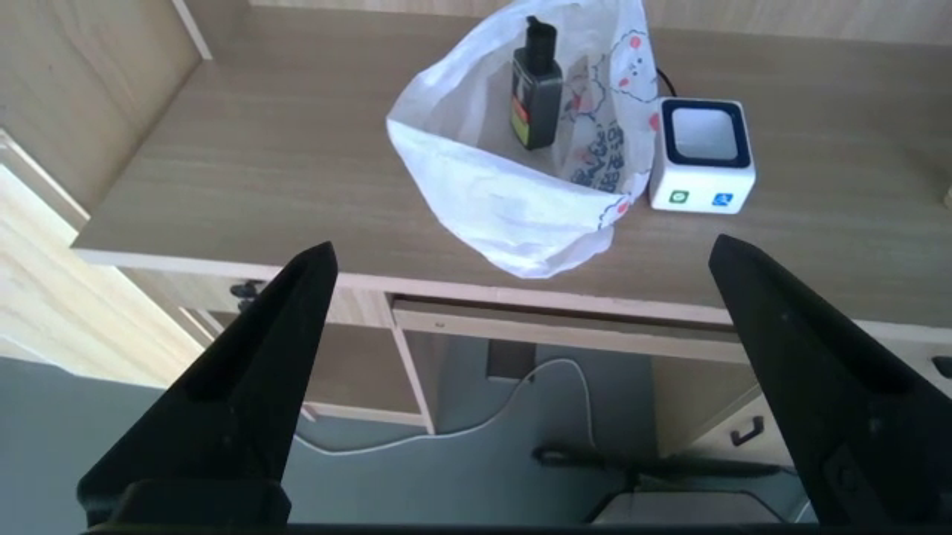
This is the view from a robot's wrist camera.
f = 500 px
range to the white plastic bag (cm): 43.6
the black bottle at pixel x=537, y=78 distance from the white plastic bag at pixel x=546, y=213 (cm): 16.5
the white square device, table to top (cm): 6.7
